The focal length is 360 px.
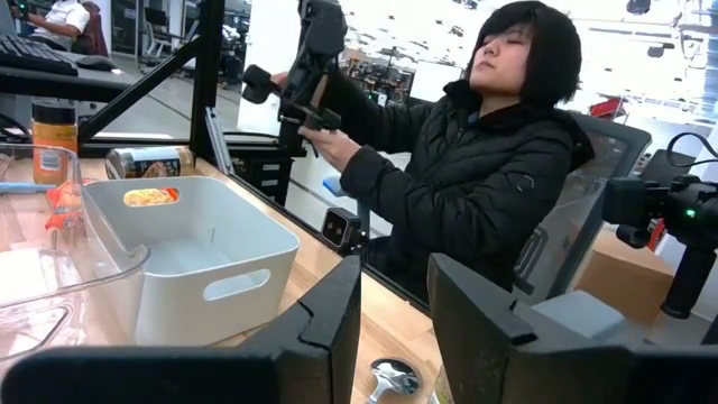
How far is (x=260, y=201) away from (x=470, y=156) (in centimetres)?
36.3

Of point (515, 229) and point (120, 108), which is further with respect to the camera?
point (120, 108)

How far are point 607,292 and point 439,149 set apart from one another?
5.905 feet

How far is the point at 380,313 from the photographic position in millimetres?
409

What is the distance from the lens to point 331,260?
0.492 metres

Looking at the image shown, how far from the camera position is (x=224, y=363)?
3.6 centimetres

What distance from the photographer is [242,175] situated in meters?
0.821

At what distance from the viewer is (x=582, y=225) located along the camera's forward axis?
2.116 feet

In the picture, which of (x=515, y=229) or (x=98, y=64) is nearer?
(x=515, y=229)

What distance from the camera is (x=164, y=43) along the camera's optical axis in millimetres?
3830

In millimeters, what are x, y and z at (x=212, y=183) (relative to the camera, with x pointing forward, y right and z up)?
(440, -182, 27)

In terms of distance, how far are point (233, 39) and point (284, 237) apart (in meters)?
4.175

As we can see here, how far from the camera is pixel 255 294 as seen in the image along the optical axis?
312 millimetres

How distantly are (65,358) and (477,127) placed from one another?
648 millimetres

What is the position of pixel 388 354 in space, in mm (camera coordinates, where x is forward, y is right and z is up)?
(354, 26, -145)

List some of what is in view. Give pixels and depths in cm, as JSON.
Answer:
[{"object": "person", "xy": [493, 168], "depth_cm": 58.4}]

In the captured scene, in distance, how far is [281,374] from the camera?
3.8cm

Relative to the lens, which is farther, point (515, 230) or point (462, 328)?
point (515, 230)
